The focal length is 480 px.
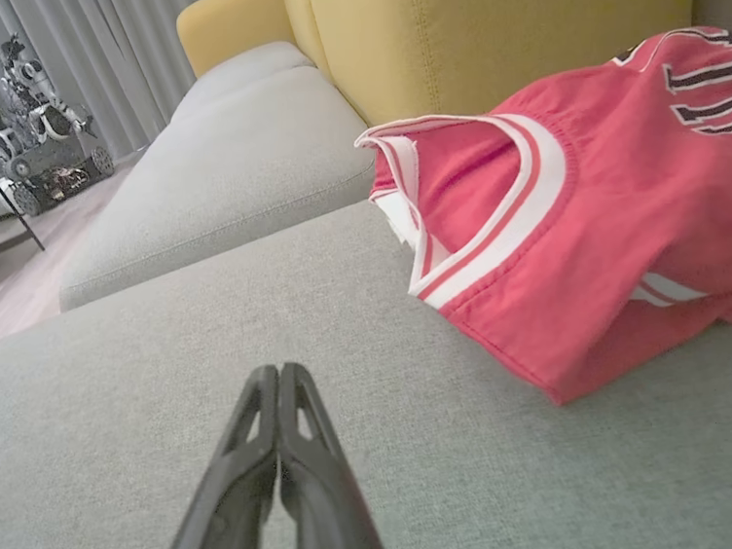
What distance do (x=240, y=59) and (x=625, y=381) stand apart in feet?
8.471

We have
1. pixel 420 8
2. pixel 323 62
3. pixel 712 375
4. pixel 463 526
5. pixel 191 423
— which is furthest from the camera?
pixel 323 62

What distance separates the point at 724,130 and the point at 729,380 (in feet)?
0.360

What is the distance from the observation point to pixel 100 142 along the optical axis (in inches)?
126.28

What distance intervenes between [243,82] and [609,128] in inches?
65.11

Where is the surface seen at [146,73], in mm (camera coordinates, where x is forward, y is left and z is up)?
(3452, 1587, 1466)

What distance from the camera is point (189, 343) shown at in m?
0.328

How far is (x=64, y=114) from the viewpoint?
3041mm

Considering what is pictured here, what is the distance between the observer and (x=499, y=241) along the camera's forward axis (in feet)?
0.696

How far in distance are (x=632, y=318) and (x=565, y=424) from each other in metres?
0.056

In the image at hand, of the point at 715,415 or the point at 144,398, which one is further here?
the point at 144,398

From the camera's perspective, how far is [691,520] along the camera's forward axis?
174 mm

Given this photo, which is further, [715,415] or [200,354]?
[200,354]

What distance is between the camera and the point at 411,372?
9.97 inches

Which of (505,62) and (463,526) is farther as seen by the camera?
(505,62)

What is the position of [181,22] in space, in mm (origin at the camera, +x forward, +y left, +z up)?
(2722, 1030, 1407)

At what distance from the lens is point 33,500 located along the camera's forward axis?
237 millimetres

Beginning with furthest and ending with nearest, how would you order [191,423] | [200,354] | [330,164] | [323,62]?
[323,62], [330,164], [200,354], [191,423]

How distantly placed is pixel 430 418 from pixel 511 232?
0.293 ft

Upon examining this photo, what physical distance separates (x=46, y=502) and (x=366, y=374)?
0.200m

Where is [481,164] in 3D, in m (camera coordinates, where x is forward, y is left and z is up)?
(0.285, -0.060, 0.058)

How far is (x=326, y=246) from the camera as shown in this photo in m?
0.402

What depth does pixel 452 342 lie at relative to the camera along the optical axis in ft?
0.866
